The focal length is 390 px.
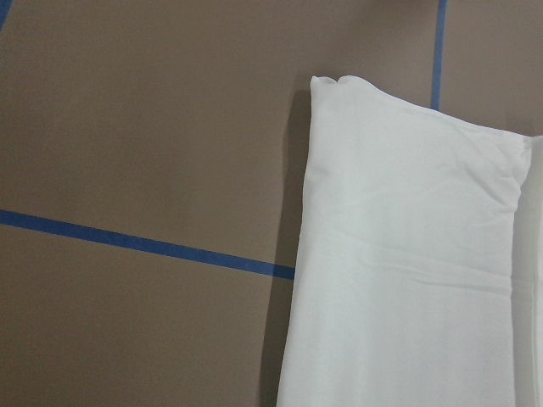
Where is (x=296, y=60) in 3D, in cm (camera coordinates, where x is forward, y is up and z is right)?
(37.2, 13.7, 2.3)

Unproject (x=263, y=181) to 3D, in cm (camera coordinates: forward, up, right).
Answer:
(33.9, 2.1, -0.7)

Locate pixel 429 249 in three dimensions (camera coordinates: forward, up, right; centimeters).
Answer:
(36.3, -4.0, 14.5)

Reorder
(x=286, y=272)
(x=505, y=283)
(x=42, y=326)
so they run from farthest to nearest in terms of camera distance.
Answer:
1. (x=505, y=283)
2. (x=286, y=272)
3. (x=42, y=326)

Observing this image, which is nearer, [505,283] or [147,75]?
[147,75]

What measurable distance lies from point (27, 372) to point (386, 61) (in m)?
0.406

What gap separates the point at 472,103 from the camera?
16.44 inches

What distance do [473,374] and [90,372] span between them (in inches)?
12.43

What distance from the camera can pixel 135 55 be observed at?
1.087ft

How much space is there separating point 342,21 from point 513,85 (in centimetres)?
21.0

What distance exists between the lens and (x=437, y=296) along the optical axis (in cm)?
35.5

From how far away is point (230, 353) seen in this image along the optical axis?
0.991 ft

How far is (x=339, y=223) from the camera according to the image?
1.126ft

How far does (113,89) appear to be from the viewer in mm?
321

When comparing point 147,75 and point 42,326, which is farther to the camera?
point 147,75

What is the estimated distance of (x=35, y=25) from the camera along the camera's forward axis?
0.315 m

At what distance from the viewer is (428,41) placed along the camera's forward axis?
419mm

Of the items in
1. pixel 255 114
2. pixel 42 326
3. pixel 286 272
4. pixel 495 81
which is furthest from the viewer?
pixel 495 81

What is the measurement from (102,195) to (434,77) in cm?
34.3

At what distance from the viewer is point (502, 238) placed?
1.269 ft

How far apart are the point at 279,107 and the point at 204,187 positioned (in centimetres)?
10.3

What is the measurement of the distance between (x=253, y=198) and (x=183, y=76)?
0.397 feet

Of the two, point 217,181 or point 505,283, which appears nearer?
point 217,181
